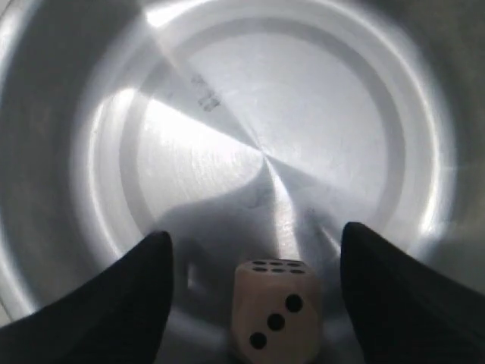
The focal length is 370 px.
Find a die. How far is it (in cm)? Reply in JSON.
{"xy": [276, 299], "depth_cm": 11.7}
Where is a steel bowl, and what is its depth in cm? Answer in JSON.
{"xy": [241, 127], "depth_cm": 15.6}
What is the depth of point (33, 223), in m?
0.122
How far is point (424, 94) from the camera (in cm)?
15.1
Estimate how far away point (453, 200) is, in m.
0.145
